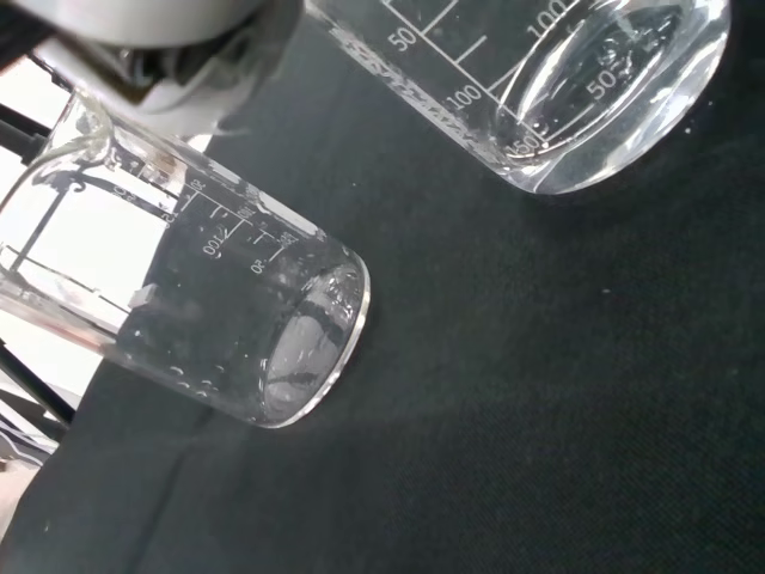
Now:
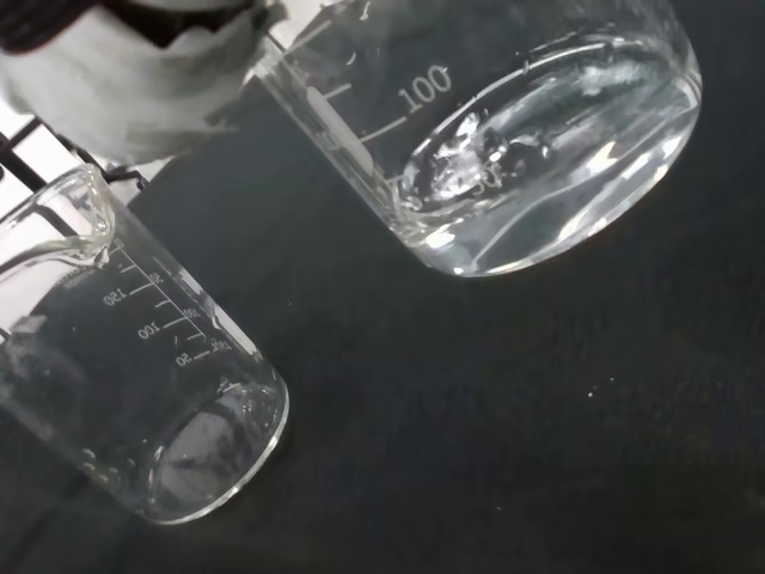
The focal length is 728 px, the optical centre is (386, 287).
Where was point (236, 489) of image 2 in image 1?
[336, 374]
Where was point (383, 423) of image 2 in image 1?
[463, 263]
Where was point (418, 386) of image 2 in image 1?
[492, 214]
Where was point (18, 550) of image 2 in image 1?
[166, 490]
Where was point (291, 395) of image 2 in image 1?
[370, 271]
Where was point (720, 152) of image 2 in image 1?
out of view
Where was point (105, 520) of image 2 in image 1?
[231, 440]
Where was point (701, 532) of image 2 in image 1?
out of view
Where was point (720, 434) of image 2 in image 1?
out of view
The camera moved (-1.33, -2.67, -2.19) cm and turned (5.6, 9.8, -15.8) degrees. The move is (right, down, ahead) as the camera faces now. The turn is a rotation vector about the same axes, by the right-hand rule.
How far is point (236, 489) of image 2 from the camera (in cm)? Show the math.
Same point in image 1: (336, 374)
Lens distortion: small
With the camera's turn undone = (336, 374) rotated by (-5.6, -9.8, 15.8) degrees = (175, 415)
Parallax in y = 415 - 489 = -74 px
Pixels from centre = 415 - 287 = 128 px
Depth = (focal length * move down - pixels from centre * move ahead) / parallax = (728 * (-2.67) - 128 * (-2.19)) / (-74) = (-1943.76 - (-280.32)) / (-74) = -1663.44 / (-74) = 22.5 cm
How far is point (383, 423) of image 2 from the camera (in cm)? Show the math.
Same point in image 1: (463, 263)
Lens distortion: small
With the camera's turn undone = (463, 263) rotated by (-5.6, -9.8, 15.8) degrees = (333, 338)
Parallax in y = 338 - 423 = -85 px
Pixels from centre = 338 - 287 = 51 px
Depth = (focal length * move down - pixels from centre * move ahead) / parallax = (728 * (-2.67) - 51 * (-2.19)) / (-85) = (-1943.76 - (-111.69)) / (-85) = -1832.07 / (-85) = 21.6 cm
